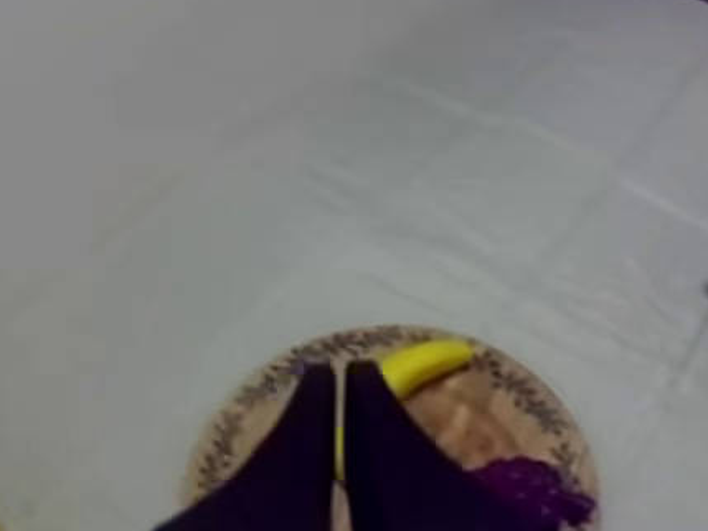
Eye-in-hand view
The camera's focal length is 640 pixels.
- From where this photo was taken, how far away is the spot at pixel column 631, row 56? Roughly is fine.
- 88 cm
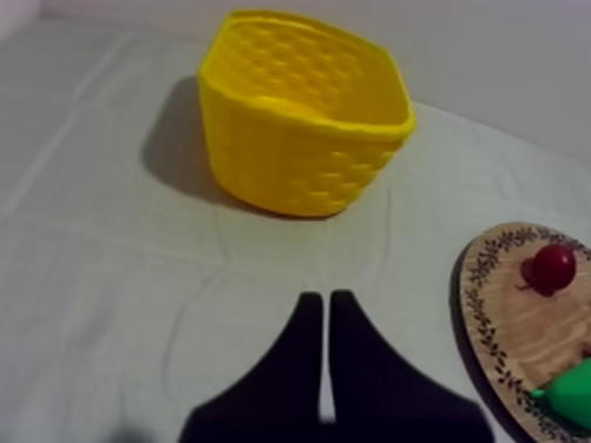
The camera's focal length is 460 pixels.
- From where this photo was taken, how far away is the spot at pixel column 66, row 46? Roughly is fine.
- 60 cm
